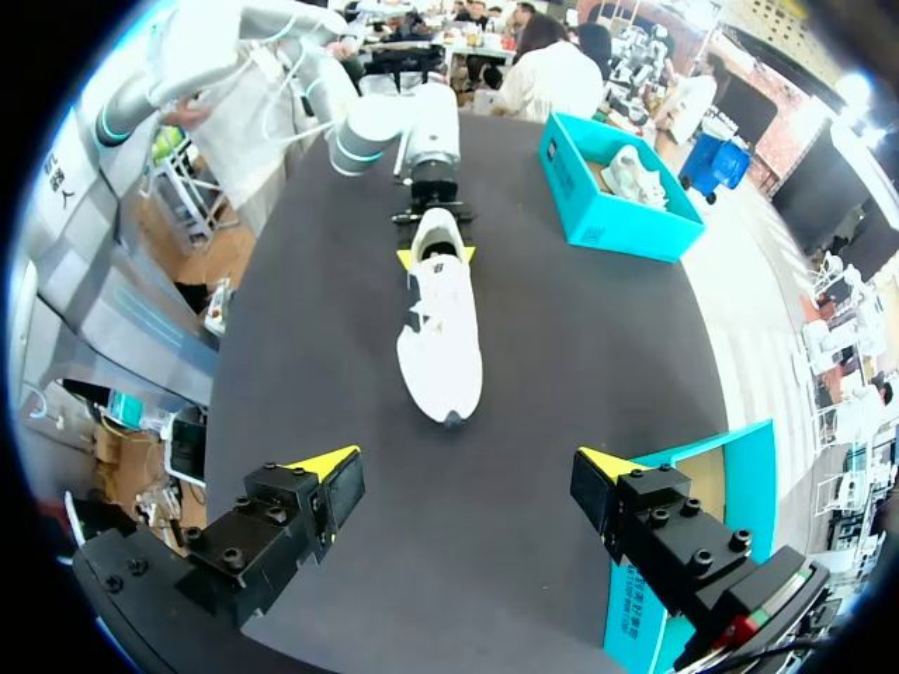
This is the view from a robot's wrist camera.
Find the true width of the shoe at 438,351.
Just about 92 millimeters.
